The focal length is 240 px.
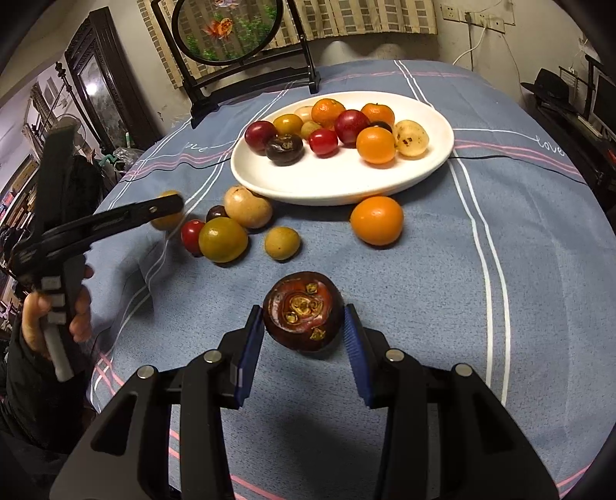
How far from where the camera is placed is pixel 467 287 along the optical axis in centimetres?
12.8

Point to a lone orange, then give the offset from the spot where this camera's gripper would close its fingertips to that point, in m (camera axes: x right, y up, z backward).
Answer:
(376, 220), offset (0.047, 0.058, -0.025)

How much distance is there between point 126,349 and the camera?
16.3 cm

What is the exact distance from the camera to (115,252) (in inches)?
10.69

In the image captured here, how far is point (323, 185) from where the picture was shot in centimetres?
22.2

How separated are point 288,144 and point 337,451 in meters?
0.275

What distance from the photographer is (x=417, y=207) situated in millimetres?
177

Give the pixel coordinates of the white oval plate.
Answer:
(308, 189)

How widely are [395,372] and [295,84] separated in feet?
2.215

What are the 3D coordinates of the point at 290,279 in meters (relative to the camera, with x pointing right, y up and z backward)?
(-0.007, -0.014, -0.122)

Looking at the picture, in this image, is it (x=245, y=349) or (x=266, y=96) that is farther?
(x=266, y=96)

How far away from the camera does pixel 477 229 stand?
149 millimetres

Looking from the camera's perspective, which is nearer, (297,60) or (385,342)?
(385,342)

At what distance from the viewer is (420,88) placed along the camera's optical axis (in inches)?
12.64

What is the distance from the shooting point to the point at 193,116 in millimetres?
528

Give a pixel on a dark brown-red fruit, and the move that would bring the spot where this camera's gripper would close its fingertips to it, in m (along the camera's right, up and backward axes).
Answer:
(303, 321), offset (-0.002, 0.004, 0.022)

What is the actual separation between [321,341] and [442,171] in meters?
0.198

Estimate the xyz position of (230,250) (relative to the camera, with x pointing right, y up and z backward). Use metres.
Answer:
(-0.060, 0.000, -0.185)

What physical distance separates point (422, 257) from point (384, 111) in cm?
18.8

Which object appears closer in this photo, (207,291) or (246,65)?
(207,291)
